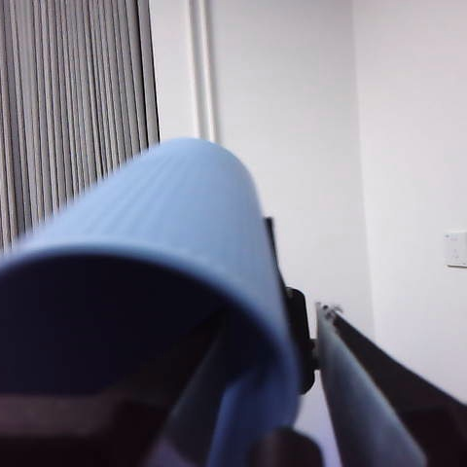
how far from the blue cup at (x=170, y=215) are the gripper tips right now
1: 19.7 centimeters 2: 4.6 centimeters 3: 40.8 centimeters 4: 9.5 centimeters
2
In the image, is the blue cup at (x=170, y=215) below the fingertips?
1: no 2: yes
1
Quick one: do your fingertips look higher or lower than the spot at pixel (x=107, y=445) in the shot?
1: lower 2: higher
2
